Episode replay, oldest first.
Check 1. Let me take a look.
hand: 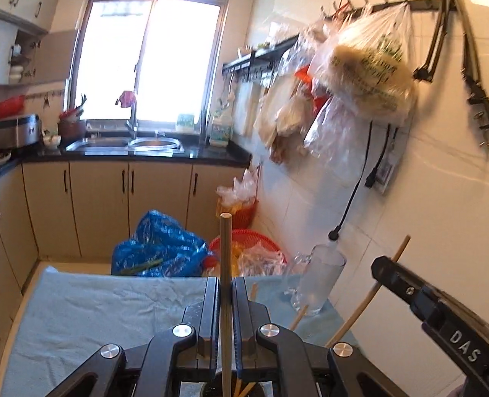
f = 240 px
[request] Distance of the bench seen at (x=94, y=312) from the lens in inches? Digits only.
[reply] 13.6
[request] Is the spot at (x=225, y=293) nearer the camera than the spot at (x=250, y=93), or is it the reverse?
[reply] spot at (x=225, y=293)
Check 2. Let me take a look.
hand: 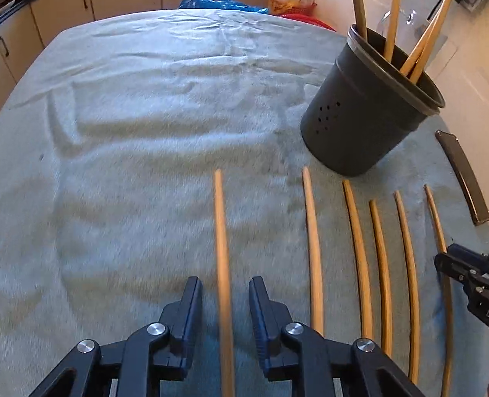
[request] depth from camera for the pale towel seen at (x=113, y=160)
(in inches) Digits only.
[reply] 5.8
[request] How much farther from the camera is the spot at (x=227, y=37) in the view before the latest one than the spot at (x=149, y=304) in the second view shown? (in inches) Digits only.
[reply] 55.9
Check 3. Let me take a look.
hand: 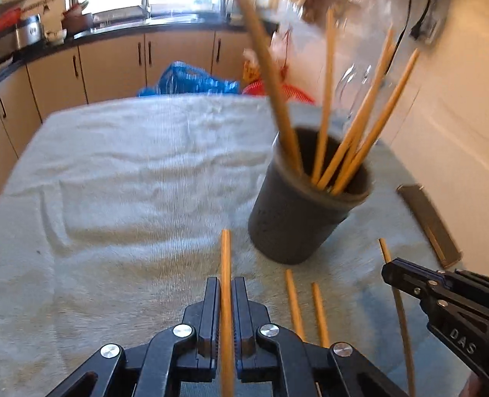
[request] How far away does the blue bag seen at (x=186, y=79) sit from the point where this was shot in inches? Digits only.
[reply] 27.2
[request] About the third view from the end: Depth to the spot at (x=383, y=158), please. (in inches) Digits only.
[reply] 21.5
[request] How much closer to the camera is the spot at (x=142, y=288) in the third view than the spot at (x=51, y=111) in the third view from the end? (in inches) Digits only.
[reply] 42.6
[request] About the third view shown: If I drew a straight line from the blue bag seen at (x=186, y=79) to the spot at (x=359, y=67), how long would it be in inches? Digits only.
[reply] 22.4
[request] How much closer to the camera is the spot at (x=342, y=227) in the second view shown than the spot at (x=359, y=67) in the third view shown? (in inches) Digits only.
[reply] 18.2
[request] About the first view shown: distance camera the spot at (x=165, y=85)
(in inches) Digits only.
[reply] 63.9
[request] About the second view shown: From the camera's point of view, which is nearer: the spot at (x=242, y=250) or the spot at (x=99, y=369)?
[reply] spot at (x=99, y=369)
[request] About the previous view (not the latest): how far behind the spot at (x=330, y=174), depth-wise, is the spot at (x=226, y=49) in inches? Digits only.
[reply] 2.5
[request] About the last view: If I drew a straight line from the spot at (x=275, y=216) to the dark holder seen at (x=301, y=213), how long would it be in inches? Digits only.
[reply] 1.0
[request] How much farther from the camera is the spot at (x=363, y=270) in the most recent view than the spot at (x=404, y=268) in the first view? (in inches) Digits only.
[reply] 3.8
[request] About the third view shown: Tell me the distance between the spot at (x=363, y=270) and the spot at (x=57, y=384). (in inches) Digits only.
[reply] 12.4
